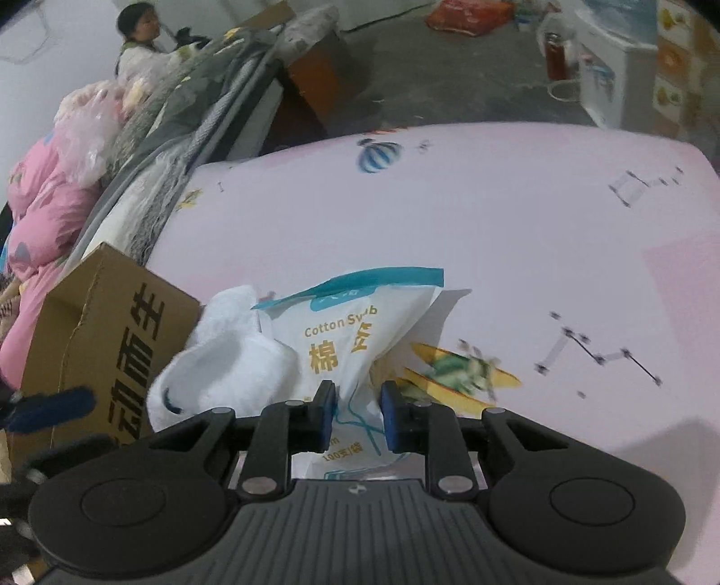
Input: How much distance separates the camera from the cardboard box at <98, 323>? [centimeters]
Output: roughly 18.7 cm
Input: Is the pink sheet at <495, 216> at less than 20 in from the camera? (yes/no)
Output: yes
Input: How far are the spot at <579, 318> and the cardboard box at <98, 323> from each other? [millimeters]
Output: roughly 306 mm
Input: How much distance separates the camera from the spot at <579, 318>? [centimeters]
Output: roughly 15.6 cm
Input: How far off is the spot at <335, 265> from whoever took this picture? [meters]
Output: roughly 0.240 m
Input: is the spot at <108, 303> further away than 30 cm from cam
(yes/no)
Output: no
